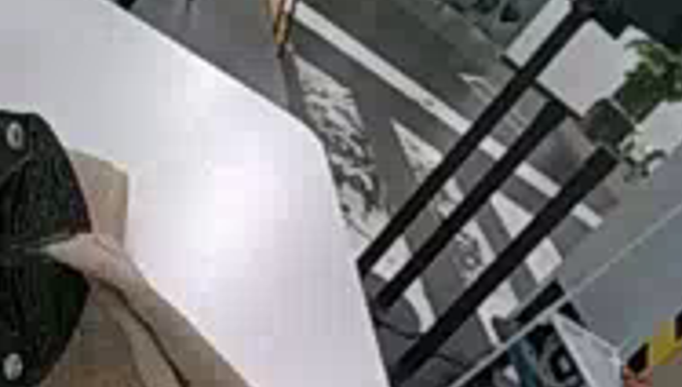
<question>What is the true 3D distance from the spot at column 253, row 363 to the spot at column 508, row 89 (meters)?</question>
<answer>Around 1.814 meters, point to point.</answer>
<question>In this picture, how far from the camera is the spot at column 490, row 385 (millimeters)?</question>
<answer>Somewhere near 2700 millimeters.</answer>
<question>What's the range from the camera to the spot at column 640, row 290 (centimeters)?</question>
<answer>It's about 240.7 centimeters away.</answer>
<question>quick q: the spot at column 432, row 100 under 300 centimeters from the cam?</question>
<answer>Nope</answer>
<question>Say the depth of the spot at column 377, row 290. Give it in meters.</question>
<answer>Approximately 2.710 meters.</answer>
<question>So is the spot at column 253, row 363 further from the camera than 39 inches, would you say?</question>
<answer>Nope</answer>
